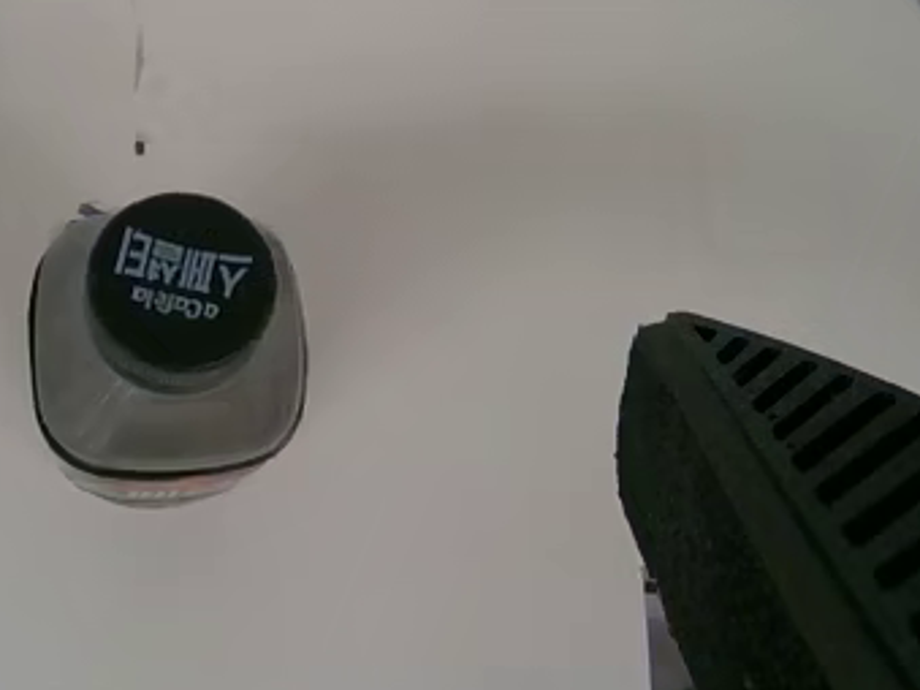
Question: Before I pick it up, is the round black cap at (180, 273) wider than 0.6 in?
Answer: Yes.

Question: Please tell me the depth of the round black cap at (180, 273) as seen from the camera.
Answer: 21.4 cm.

